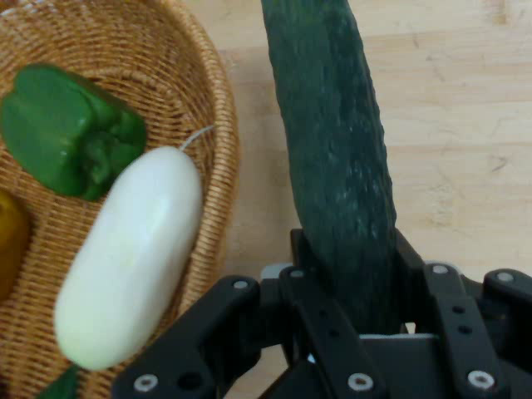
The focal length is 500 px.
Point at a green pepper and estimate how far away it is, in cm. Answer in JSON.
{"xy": [71, 128], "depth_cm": 29.4}
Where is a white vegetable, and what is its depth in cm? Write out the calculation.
Position in the image: (134, 258)
Edge pixels: (79, 366), (195, 133)
Span in pixels = sqrt((195 - 79)^2 + (366 - 133)^2) = 260 px
True span: about 15.3 cm
Distance from the camera = focal length * true span / span in pixels = 500 * 15.3 / 260 = 29.4 cm
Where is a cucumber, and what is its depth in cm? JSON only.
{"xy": [332, 158], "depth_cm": 16.2}
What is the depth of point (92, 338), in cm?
27.5
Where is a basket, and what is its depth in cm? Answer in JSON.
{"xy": [219, 142], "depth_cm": 27.2}
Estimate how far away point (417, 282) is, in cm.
15.1
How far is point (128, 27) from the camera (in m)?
0.349
